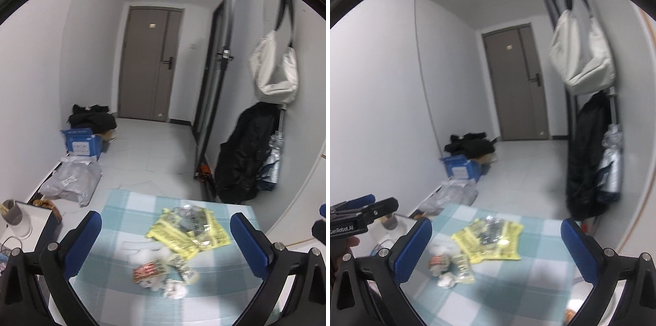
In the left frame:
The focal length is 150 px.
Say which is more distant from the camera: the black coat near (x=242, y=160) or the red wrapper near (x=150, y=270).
the black coat
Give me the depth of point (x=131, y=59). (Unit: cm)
191.6 centimeters
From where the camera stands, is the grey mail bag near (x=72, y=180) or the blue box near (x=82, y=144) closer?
the grey mail bag
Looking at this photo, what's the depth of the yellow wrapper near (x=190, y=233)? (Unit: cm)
29.0 centimeters
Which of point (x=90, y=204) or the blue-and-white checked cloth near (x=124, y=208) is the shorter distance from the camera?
the blue-and-white checked cloth near (x=124, y=208)
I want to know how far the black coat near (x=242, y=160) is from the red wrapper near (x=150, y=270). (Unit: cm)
46.3 centimeters
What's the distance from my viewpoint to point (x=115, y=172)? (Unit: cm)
116.7 centimeters
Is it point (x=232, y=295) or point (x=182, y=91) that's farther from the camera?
point (x=182, y=91)
